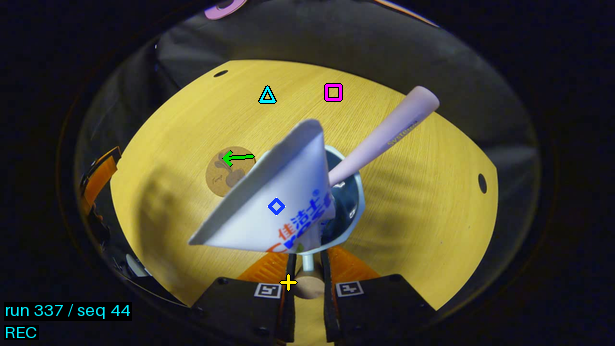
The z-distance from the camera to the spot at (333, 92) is 28.1 cm.
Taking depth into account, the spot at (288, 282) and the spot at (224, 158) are 21.5 cm apart.
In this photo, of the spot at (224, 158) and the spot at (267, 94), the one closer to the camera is the spot at (224, 158).
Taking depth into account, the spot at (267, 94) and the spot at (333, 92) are 14.4 cm apart.
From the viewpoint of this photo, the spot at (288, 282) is 7.2 cm away.
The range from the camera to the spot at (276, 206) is 5.0 cm.
